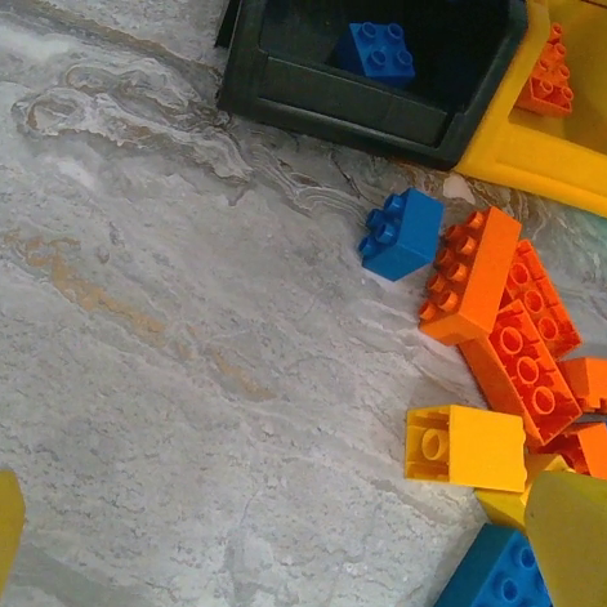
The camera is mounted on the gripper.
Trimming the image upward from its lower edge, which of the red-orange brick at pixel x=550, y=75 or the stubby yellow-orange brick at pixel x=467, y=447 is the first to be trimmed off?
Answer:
The stubby yellow-orange brick.
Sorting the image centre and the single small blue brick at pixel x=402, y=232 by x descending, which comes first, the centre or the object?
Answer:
The object.
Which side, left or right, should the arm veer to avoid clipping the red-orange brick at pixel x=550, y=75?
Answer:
Left.
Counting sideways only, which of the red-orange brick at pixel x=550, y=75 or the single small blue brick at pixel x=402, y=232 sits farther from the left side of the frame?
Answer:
The red-orange brick.
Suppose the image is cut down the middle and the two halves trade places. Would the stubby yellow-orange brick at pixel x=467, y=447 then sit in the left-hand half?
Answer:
Yes.
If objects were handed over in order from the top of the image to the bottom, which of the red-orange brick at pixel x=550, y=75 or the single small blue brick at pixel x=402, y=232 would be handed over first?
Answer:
The red-orange brick.
